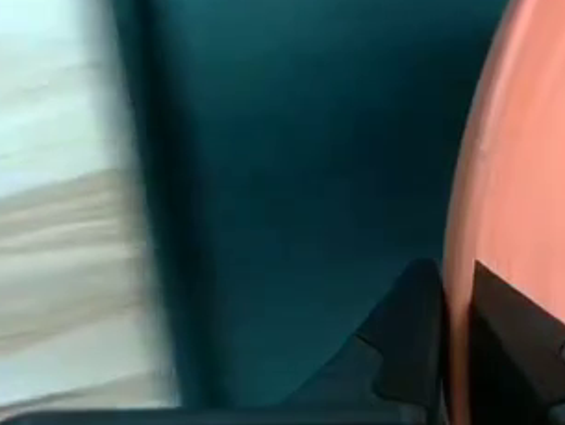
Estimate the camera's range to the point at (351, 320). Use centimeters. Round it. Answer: 27
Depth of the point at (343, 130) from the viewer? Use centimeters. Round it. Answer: 25
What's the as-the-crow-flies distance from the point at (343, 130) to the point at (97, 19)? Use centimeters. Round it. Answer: 10
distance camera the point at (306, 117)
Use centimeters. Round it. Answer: 25
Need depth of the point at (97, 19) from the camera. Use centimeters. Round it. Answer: 24
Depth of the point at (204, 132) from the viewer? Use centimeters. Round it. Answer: 25
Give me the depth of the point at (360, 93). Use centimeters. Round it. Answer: 25
